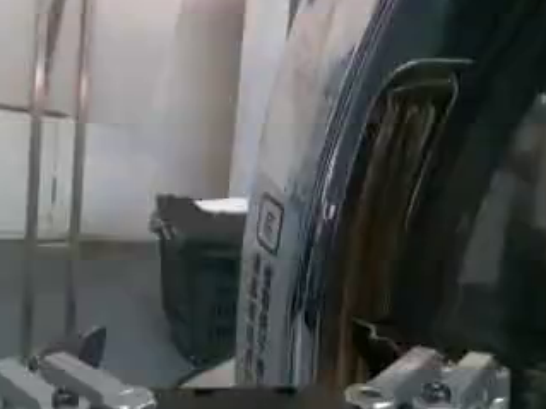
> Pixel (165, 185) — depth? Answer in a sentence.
That's 3.22 meters.
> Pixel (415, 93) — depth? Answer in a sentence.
That's 0.19 meters.
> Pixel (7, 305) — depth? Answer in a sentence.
That's 1.94 meters.
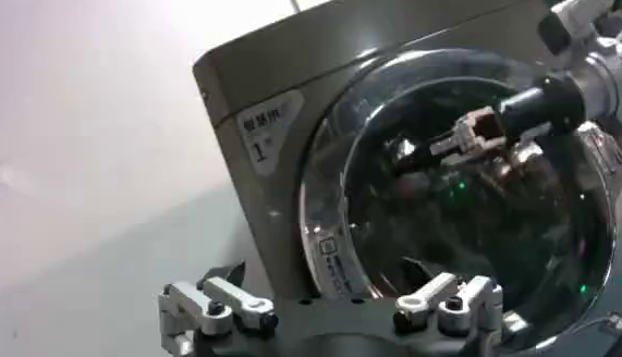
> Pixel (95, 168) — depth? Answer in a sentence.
That's 1.30 meters.
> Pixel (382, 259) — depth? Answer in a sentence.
That's 0.57 meters.
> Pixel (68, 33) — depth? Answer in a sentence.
That's 1.42 meters.
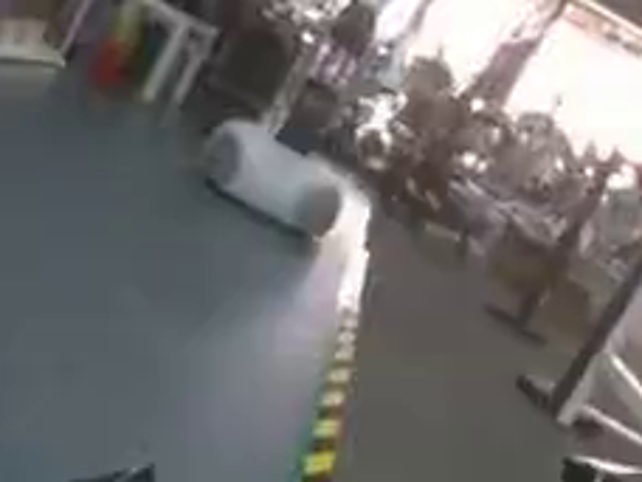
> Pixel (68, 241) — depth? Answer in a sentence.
That's 2.27 meters.
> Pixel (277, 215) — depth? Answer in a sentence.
That's 3.86 meters.
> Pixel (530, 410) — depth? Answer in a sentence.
That's 3.13 meters.
